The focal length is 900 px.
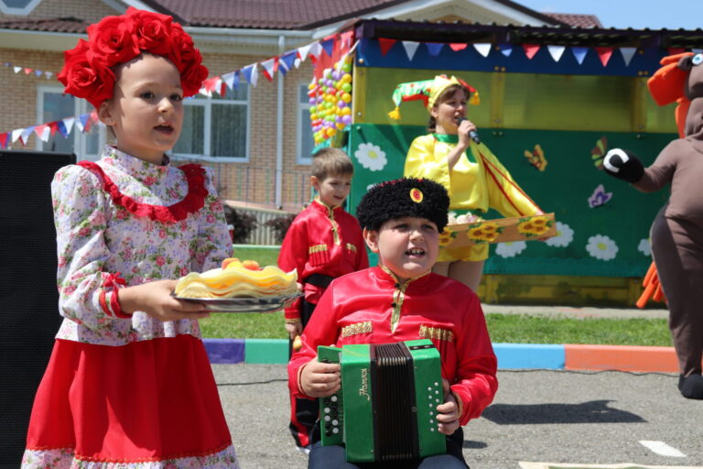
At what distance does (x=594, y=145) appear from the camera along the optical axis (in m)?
10.1

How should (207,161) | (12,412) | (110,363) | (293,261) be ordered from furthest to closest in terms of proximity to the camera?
(207,161) → (293,261) → (12,412) → (110,363)

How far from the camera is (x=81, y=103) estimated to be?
19.5 meters

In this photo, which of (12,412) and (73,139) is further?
(73,139)

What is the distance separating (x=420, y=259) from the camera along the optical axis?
305 centimetres

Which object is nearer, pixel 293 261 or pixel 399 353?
pixel 399 353

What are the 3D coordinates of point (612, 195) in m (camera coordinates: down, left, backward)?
(-0.44, -2.95, -10.14)

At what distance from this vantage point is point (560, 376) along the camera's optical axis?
6.73 m

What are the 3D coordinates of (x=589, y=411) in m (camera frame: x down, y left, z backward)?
(1.10, -1.48, -5.58)

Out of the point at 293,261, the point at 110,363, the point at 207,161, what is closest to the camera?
the point at 110,363

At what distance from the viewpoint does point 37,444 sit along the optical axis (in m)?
2.71

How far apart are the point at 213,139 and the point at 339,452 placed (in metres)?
17.7

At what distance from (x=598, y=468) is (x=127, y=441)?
245cm

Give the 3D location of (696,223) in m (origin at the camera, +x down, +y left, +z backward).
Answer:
(-0.07, -2.30, -6.00)

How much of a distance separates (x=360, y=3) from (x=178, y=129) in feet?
68.4

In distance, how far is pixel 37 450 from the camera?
2711mm

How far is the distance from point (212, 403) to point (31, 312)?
1112 mm

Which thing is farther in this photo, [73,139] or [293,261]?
[73,139]

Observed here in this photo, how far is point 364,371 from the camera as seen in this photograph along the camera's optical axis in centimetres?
272

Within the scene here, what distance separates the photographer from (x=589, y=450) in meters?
4.69

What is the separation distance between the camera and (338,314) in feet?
10.1

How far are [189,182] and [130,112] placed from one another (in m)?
0.31

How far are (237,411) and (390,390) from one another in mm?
2840
